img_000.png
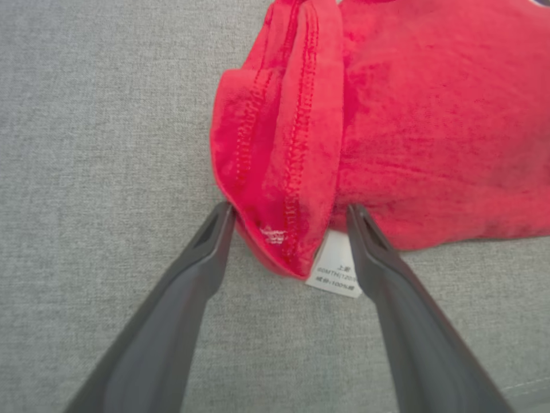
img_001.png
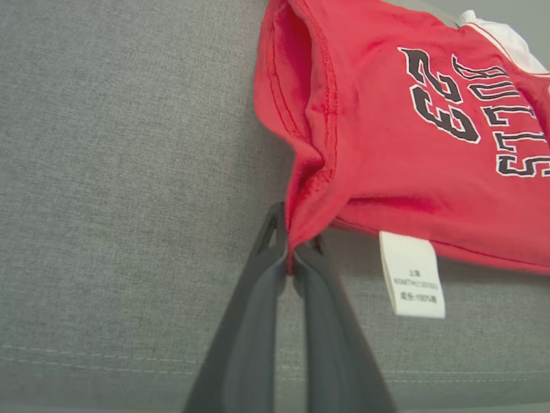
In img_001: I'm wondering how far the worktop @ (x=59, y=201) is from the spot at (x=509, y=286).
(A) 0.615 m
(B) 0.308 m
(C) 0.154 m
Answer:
B
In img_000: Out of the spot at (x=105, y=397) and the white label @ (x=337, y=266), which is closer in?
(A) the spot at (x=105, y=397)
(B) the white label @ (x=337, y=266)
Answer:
A
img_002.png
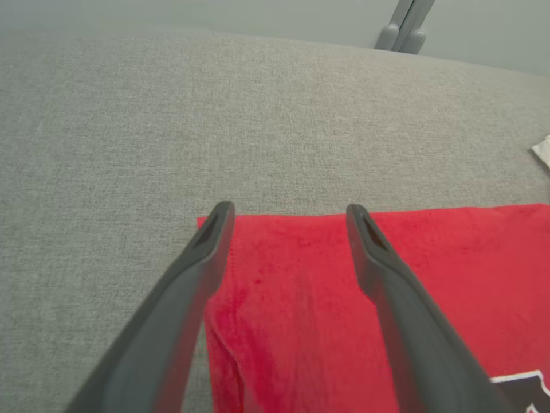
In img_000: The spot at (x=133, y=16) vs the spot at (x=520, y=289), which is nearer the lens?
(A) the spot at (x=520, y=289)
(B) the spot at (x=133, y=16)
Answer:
A
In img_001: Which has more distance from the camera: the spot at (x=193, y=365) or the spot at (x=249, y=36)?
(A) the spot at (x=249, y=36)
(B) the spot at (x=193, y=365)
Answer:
A
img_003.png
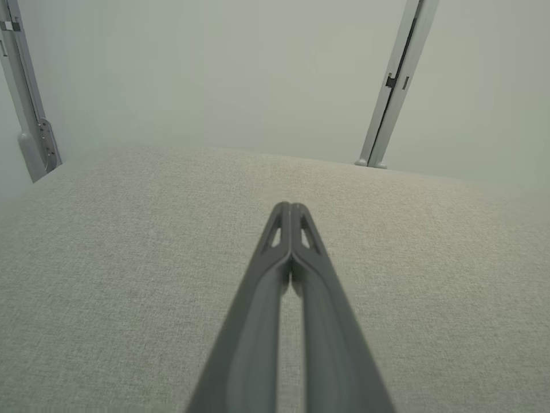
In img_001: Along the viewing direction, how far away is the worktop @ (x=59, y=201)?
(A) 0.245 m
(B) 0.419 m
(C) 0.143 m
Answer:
C
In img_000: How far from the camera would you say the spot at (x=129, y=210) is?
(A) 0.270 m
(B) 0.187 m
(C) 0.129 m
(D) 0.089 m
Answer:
C
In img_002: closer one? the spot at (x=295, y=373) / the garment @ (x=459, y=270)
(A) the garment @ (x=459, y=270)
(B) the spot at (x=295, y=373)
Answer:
B
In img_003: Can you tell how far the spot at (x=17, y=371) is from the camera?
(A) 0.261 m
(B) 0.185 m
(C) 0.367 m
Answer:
B
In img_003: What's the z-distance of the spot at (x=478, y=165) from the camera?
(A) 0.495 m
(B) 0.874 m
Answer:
B
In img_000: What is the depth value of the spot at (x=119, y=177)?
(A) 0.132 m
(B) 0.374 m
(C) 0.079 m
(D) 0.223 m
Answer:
A
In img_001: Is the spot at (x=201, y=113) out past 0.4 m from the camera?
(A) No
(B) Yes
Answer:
A
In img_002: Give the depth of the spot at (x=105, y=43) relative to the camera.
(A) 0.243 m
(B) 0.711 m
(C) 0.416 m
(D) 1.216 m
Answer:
A
